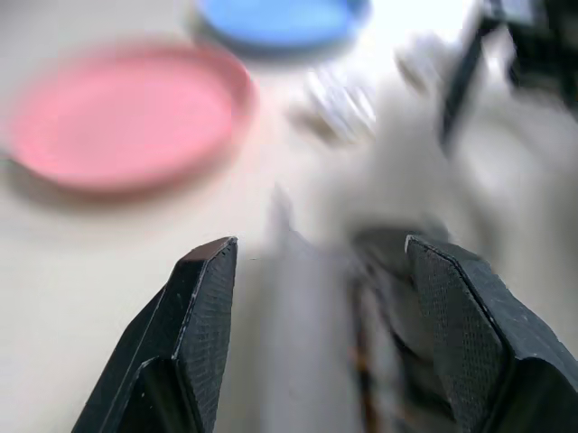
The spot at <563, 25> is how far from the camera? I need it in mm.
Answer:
167 millimetres.
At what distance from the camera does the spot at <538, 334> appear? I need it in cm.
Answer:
6.1 centimetres.
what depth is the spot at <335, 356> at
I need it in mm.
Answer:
180 millimetres.
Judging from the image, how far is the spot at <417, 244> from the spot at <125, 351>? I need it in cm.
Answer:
7.8 centimetres.
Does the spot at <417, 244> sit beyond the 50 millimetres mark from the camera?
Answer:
Yep.
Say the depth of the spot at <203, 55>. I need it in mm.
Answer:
334 millimetres.
